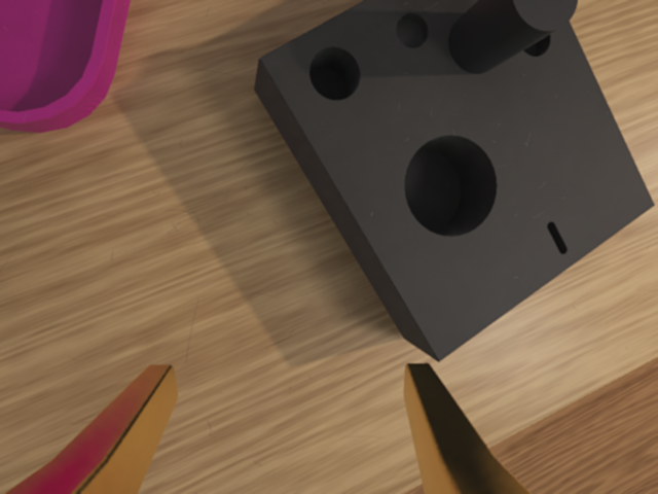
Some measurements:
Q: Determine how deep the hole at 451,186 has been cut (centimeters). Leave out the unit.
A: 3.3
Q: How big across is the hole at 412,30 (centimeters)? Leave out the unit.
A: 1.5
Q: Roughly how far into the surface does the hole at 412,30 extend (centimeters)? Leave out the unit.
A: 0.5
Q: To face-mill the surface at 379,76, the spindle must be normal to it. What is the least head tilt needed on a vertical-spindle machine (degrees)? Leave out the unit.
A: 0
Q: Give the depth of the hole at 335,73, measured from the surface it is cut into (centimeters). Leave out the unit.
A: 2.4
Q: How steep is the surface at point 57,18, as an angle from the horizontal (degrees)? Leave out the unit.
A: 0
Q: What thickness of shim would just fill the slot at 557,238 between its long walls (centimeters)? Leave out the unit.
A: 0.5
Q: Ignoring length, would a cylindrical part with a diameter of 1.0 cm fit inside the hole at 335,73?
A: Yes.
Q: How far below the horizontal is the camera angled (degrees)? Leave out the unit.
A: 77
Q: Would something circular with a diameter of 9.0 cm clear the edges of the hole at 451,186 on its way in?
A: No.
